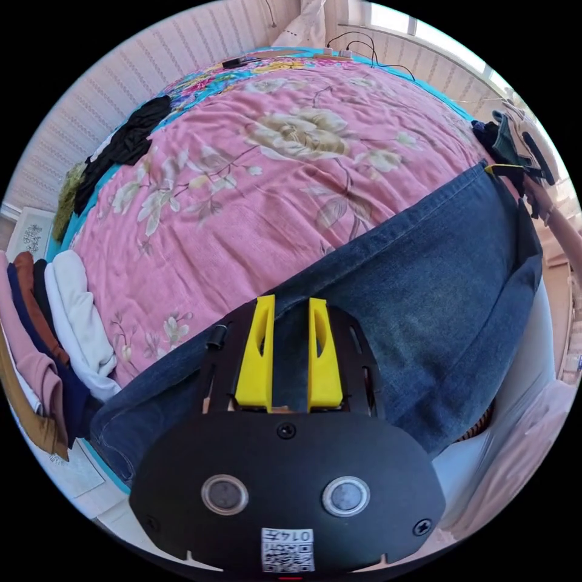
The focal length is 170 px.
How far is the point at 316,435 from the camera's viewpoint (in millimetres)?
45

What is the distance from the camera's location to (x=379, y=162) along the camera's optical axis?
17.2 cm

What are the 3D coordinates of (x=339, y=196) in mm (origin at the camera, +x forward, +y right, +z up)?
(174, 53, 116)

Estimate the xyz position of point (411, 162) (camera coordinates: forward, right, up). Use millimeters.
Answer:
(165, 171, 194)

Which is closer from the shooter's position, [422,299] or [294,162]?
[422,299]

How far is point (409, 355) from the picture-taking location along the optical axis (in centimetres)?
14.0

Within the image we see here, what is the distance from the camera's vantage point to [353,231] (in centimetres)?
16.8

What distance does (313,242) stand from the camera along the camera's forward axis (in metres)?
0.17

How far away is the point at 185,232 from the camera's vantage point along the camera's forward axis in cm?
18.6

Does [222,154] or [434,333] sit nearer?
[434,333]

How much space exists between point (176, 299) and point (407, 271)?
0.26 m

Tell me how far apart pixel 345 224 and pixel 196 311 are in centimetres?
19.0

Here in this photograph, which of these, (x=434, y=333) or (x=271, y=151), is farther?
(x=271, y=151)

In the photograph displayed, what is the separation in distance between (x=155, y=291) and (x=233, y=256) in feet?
0.38

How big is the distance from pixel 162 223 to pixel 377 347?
310 mm

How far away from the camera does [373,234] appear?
15.6 centimetres

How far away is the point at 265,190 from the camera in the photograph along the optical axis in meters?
0.19

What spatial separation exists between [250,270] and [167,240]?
13.2 cm

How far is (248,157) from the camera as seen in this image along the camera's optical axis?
0.19 meters

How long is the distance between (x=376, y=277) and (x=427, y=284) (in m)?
0.06

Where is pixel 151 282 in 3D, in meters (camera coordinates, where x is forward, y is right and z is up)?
(0.179, -0.187, 0.019)
